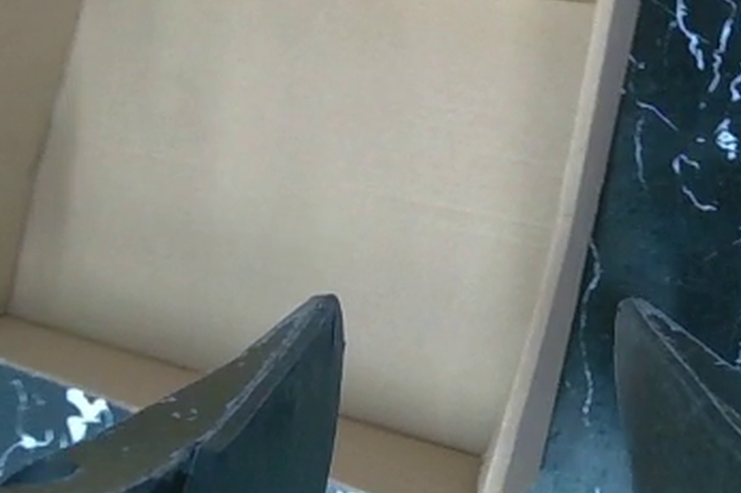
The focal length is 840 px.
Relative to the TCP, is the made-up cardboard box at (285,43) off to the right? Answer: no
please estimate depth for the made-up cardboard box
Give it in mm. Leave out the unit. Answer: 355
